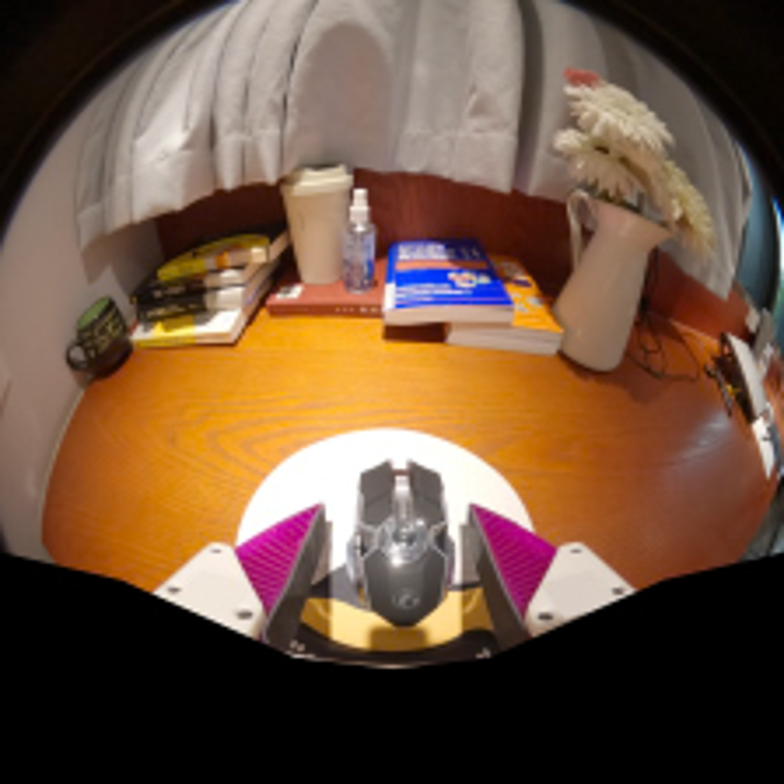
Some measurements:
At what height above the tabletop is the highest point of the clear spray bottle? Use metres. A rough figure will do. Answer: 0.16 metres
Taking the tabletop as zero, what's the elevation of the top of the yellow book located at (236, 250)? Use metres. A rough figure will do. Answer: 0.10 metres
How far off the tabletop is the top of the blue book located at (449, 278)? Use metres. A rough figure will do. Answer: 0.06 metres
